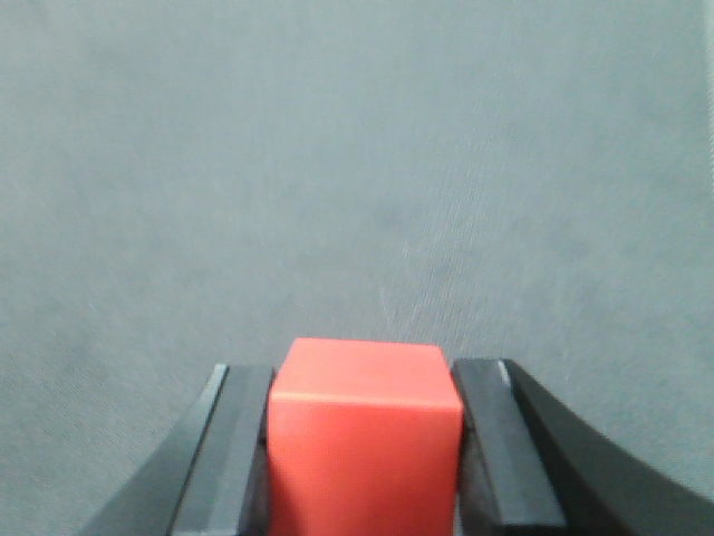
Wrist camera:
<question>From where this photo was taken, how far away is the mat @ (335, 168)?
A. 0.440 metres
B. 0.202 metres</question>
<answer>A</answer>
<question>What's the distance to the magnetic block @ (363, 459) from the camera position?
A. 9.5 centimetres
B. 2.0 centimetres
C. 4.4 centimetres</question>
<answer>A</answer>
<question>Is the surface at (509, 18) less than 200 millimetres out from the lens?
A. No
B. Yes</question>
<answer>A</answer>
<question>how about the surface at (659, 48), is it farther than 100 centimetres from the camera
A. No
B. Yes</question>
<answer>A</answer>
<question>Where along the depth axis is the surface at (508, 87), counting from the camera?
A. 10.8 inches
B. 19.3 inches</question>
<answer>B</answer>
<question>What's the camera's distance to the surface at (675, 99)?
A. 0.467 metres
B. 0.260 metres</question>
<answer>A</answer>
